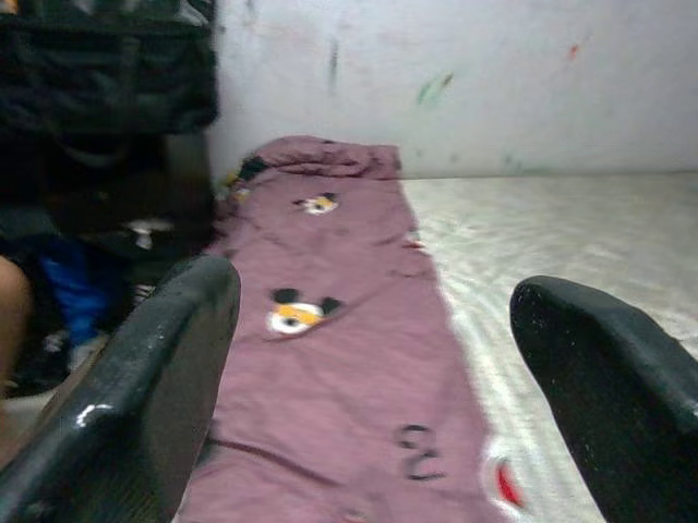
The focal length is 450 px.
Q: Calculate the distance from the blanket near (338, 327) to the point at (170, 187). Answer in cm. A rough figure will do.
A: 55cm or so.
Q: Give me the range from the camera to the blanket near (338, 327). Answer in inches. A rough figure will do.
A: That's 28in.
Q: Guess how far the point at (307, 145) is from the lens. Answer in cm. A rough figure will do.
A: I'd say 128cm.
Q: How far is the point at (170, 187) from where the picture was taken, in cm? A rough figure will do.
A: Roughly 100cm.
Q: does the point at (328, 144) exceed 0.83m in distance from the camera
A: Yes
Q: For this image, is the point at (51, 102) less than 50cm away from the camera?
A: No
